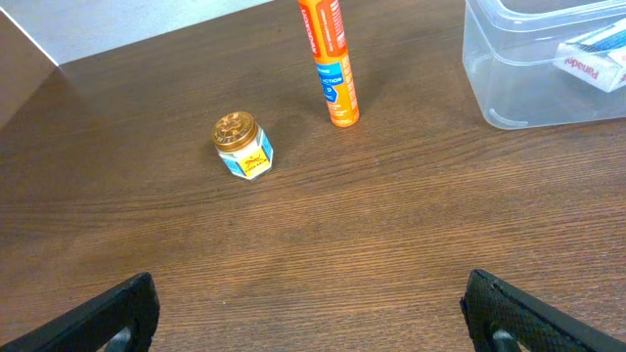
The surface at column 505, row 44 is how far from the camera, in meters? 0.211 m
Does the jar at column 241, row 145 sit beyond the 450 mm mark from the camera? no
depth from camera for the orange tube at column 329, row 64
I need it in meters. 0.255 m
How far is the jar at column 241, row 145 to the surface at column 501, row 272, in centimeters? 20.6 cm
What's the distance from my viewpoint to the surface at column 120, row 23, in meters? 0.577 m
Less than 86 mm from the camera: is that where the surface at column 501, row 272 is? no
